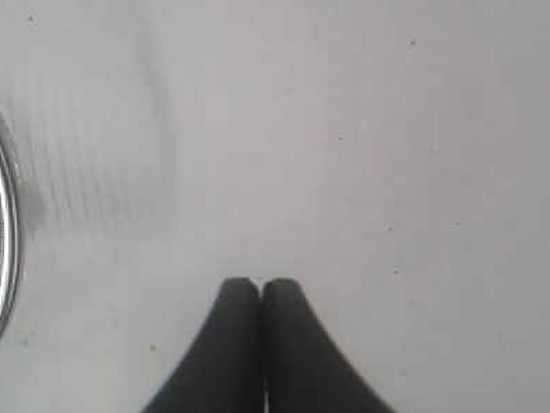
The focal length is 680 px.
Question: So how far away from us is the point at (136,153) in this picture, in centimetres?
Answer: Roughly 29.0 cm from the viewpoint.

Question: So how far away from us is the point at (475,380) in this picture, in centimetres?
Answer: Roughly 28.8 cm from the viewpoint.

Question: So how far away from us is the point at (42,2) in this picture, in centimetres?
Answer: Roughly 28.0 cm from the viewpoint.

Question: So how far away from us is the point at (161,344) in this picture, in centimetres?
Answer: Roughly 31.0 cm from the viewpoint.

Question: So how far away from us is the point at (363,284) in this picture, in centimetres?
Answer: Roughly 28.7 cm from the viewpoint.

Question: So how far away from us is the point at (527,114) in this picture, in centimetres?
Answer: Roughly 26.0 cm from the viewpoint.

